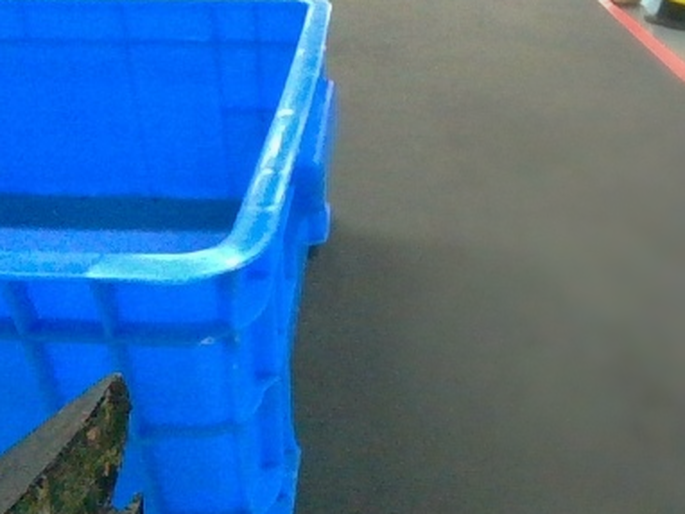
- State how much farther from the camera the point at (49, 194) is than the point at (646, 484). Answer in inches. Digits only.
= 8.2
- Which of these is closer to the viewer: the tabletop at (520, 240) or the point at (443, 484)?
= point at (443, 484)
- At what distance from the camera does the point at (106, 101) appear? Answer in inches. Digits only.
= 20.3
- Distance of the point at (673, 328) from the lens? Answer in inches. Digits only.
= 17.7
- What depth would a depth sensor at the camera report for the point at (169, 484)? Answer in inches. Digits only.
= 11.0
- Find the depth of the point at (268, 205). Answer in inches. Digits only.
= 9.9
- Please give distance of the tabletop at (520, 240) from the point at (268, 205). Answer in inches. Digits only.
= 13.0
